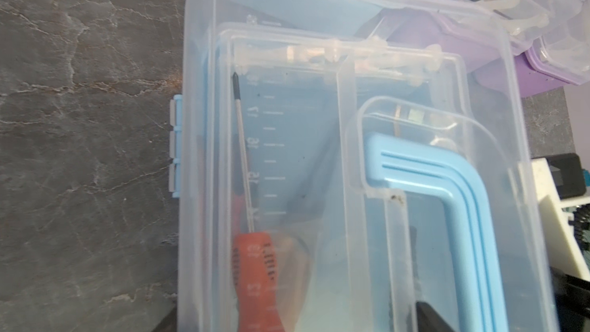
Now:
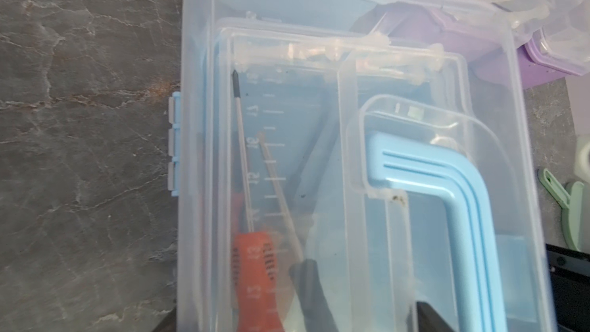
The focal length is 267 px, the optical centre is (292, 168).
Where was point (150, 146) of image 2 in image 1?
[166, 134]
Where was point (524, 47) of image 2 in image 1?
[524, 54]
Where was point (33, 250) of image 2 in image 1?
[52, 228]
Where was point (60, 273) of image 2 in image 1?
[76, 251]
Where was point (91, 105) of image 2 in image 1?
[111, 92]
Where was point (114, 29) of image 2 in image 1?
[135, 22]
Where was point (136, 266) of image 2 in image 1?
[149, 249]
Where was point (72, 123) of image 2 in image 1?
[92, 108]
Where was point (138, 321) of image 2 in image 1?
[149, 303]
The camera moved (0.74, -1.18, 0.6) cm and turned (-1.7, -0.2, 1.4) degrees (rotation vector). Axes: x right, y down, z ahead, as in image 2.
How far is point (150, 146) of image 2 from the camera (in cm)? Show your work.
Same point in image 1: (166, 134)
Lens distortion: small
Without the rotation = (166, 134) rotated by (1.7, 0.2, -1.4) degrees = (166, 129)
Parallax in y = 129 - 146 = -17 px
Pixels from centre = 129 - 168 = -39 px
Depth = (focal length × move down - pixels from centre × move ahead) / parallax = (267 × (-1.18) - (-39) × 0.6) / (-17) = (-315.06 - (-23.4)) / (-17) = -291.66 / (-17) = 17.2 cm
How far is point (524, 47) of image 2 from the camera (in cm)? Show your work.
Same point in image 1: (524, 54)
Lens distortion: small, but non-square pixels can throw off triangulation
Depth ≈ 29.3 cm
